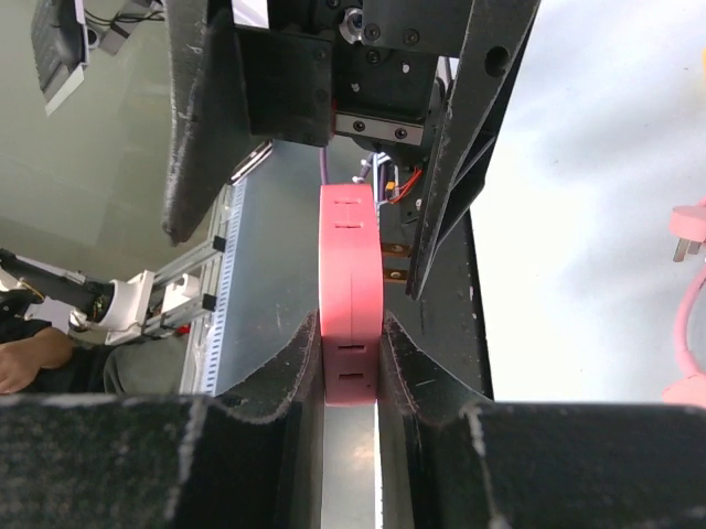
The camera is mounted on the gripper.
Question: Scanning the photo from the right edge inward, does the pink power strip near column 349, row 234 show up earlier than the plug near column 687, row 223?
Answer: No.

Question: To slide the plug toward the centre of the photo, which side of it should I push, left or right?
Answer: Right.

